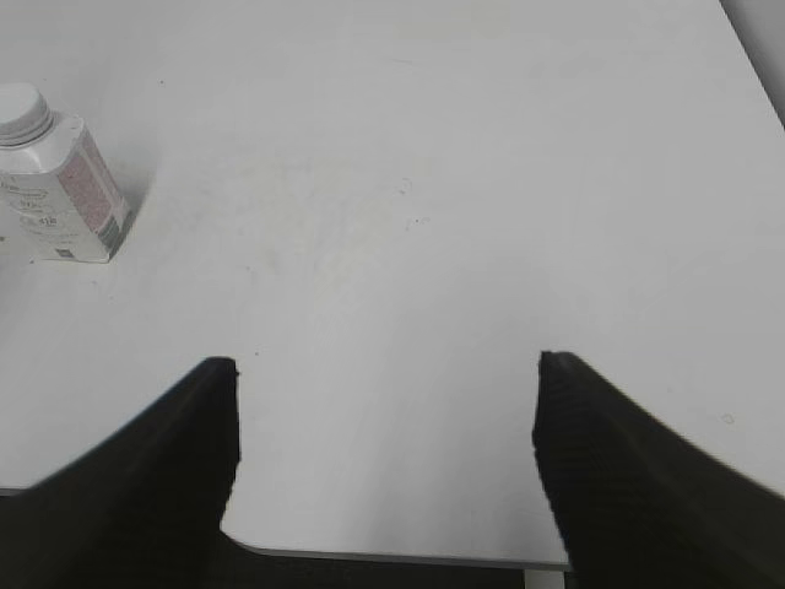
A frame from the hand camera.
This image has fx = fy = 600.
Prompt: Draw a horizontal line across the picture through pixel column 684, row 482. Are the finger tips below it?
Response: No

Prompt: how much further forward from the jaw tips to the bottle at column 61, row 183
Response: Approximately 27.1 cm

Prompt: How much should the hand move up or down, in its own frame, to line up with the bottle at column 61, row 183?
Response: Down: 3.2 cm

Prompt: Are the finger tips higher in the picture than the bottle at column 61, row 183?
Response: No

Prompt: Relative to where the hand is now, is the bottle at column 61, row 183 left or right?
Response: Left

